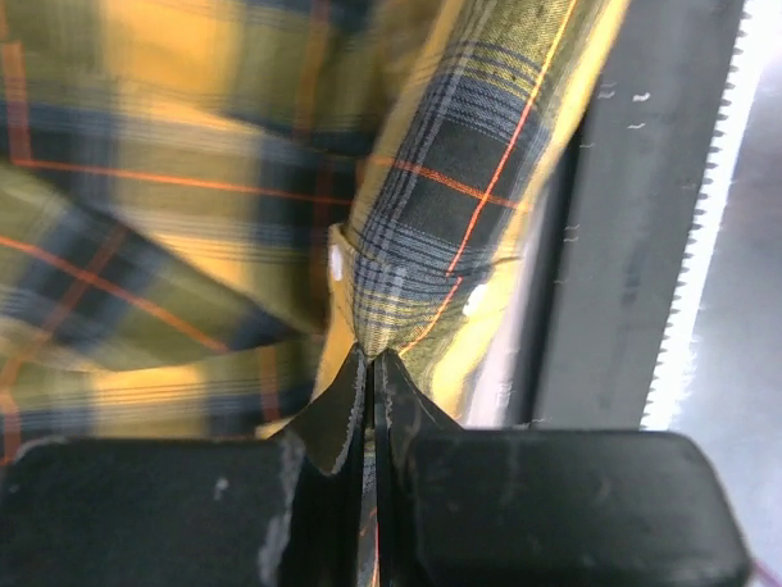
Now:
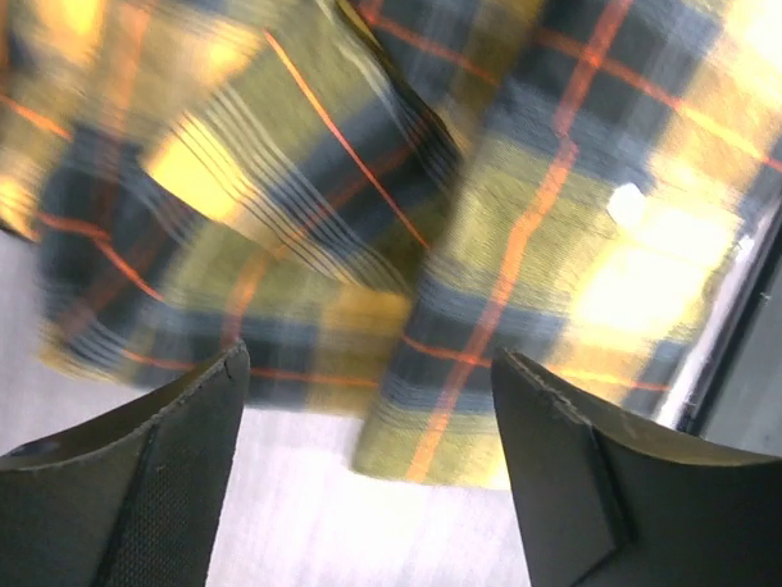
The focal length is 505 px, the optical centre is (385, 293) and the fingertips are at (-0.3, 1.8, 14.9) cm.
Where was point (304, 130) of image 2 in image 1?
[1, 261]
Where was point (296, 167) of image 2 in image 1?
[14, 287]
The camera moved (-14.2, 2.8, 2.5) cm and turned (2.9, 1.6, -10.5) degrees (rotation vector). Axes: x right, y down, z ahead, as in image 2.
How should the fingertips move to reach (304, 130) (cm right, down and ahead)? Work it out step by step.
Same point in image 1: (1, 261)
Lens distortion: small
With the camera's turn undone = (1, 261) rotated by (-2.9, -1.6, 10.5) degrees = (-9, 214)
Shift in x = -9 - 304 = -313 px
Pixels from centre = -9 - 385 = -394 px
Depth = (focal length * move right - pixels from centre * move ahead) / shift = (505 * (-14.2) - (-394) * 2.5) / (-313) = (-7171 - (-985)) / (-313) = -6186 / (-313) = 19.8 cm
Right of the camera = (x - centre x) * depth / focal length = (304 - 385) * 19.8 / 505 = -3.2 cm
Down from the camera = (y - centre y) * depth / focal length = (130 - 293) * 19.8 / 505 = -6.4 cm
From the fingertips = (right, down, depth) - fingertips = (-3.2, -6.4, 19.8) - (-0.3, 1.8, 14.9) = (-2.9, -8.2, 4.9) cm
Between the fingers? no
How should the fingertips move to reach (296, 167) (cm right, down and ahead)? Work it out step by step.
Same point in image 1: (14, 287)
Lens distortion: small
With the camera's turn undone = (14, 287) rotated by (-2.9, -1.6, 10.5) degrees = (-2, 242)
Shift in x = -2 - 296 = -298 px
Pixels from centre = -2 - 385 = -387 px
Depth = (focal length * move right - pixels from centre * move ahead) / shift = (505 * (-14.2) - (-387) * 2.5) / (-298) = (-7171 - (-967.5)) / (-298) = -6203.5 / (-298) = 20.8 cm
Right of the camera = (x - centre x) * depth / focal length = (296 - 385) * 20.8 / 505 = -3.7 cm
Down from the camera = (y - centre y) * depth / focal length = (167 - 293) * 20.8 / 505 = -5.2 cm
From the fingertips = (right, down, depth) - fingertips = (-3.7, -5.2, 20.8) - (-0.3, 1.8, 14.9) = (-3.4, -7.0, 5.9) cm
Between the fingers? no
